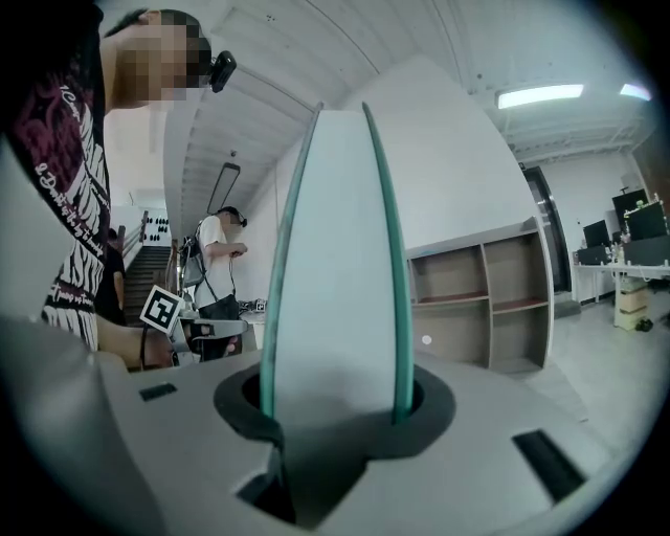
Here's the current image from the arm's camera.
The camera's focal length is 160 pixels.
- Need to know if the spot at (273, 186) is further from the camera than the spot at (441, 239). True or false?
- true
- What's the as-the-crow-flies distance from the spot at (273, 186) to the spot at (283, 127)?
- roughly 71.5 cm
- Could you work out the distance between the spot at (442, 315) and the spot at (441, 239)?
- roughly 38.0 cm
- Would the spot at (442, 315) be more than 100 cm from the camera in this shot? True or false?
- false
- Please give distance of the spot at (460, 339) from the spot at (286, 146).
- roughly 237.5 cm
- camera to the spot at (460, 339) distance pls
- roughly 61.5 cm
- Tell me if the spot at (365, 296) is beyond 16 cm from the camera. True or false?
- false
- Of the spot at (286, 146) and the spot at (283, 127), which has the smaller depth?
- the spot at (283, 127)
